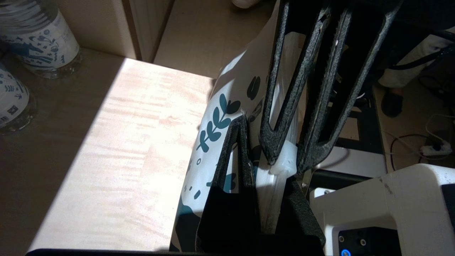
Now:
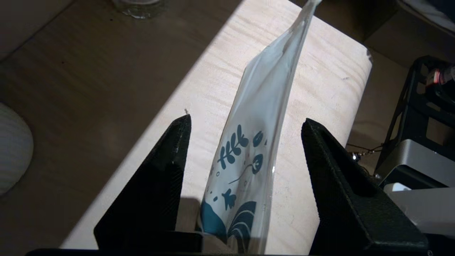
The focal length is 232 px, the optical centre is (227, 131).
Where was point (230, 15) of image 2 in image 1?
[104, 98]
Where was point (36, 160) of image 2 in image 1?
out of view
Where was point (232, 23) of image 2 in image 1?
[106, 106]
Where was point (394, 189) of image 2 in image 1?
[315, 195]
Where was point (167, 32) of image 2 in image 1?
[41, 137]
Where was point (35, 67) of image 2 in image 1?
out of view
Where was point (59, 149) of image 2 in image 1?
out of view
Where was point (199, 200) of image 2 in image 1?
out of view
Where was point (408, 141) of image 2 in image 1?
hidden
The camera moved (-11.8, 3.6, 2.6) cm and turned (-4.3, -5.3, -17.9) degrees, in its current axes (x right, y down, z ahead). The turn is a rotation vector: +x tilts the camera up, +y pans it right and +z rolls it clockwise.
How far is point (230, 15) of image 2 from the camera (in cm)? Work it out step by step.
In image 1: (104, 98)
Lens distortion: small
With the camera's turn undone = (104, 98) rotated by (4.3, 5.3, 17.9) degrees = (146, 50)
Shift in x = 146 - 230 = -84 px
Pixels from centre = 146 - 227 = -81 px
Depth = (focal length * move right - pixels from centre * move ahead) / shift = (232 * (-11.8) - (-81) * 2.6) / (-84) = (-2737.6 - (-210.6)) / (-84) = -2527 / (-84) = 30.1 cm
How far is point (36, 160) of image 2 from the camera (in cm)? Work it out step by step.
In image 1: out of view, so can't triangulate
Depth ~ 19.7 cm
